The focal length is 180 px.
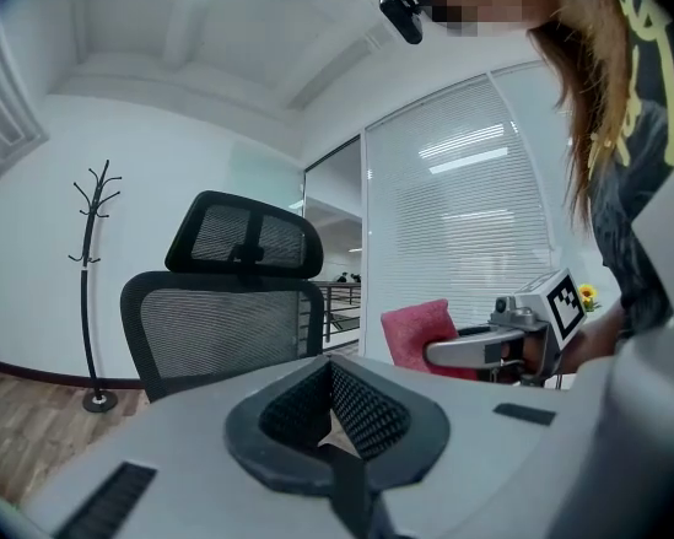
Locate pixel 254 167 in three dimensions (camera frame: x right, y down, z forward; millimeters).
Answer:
(-843, -1053, 1640)

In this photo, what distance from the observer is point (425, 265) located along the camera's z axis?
3.463 ft

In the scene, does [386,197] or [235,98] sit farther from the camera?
[235,98]

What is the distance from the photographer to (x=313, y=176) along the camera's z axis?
199.1 centimetres

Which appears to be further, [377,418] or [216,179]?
[216,179]

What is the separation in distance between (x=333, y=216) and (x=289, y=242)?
146.9 cm

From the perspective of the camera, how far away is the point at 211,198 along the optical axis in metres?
0.300

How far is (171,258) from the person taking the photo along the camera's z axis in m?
0.262

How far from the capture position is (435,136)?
38.66 inches

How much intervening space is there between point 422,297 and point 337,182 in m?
1.394

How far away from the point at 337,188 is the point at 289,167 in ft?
2.233

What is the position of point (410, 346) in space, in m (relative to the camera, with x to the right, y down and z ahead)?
(0.081, 0.086, 0.191)

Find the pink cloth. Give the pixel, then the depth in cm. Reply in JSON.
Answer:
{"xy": [421, 330], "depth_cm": 18.6}

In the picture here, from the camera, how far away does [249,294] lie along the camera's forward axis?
0.463 metres

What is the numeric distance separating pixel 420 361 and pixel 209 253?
0.405 metres

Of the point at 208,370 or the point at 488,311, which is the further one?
the point at 488,311

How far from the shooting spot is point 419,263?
1.081 metres

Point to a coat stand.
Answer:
(85, 301)

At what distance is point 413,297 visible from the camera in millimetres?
1099
